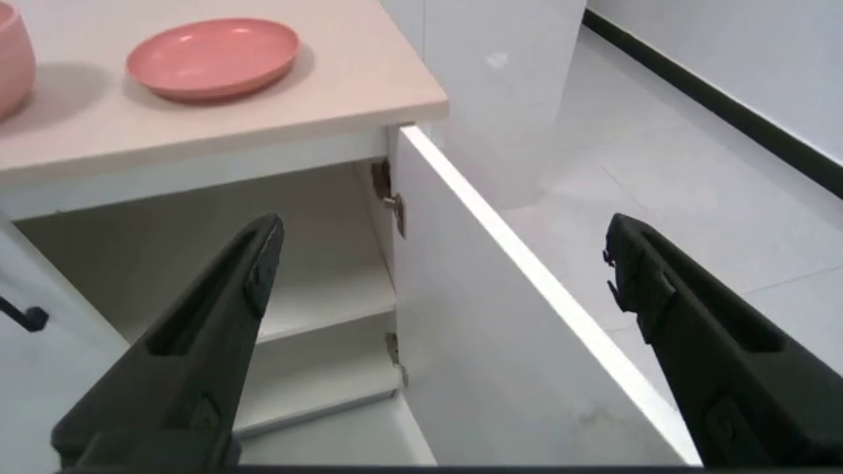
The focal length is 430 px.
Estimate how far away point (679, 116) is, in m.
1.61
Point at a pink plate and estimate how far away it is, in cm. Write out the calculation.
Pixel: (217, 58)
Edge pixels: (128, 69), (298, 50)
Span in pixels = sqrt((298 - 128)**2 + (69 - 50)**2) = 171 px
Real span ~ 15.9 cm
Depth = focal length * real span / span in pixels = 430 * 15.9 / 171 = 40.0 cm
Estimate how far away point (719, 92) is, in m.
1.64
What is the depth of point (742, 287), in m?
1.14
